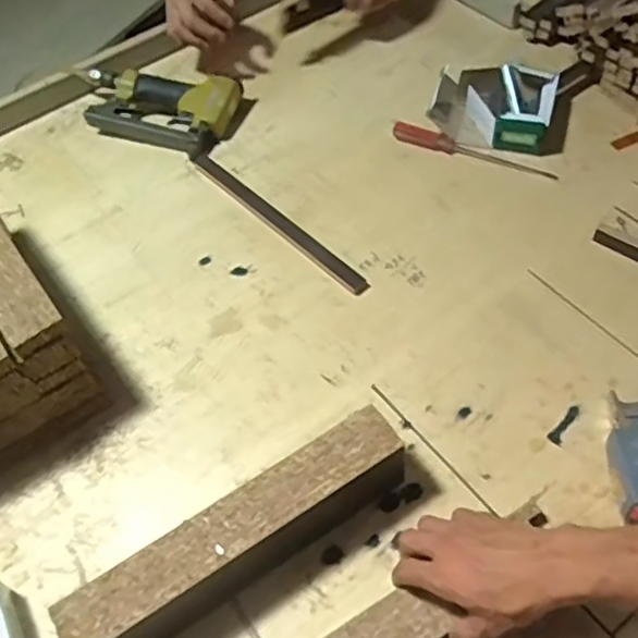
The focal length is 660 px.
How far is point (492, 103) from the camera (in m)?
0.861
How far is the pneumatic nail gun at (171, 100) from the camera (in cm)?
93.9
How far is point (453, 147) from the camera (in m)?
0.858
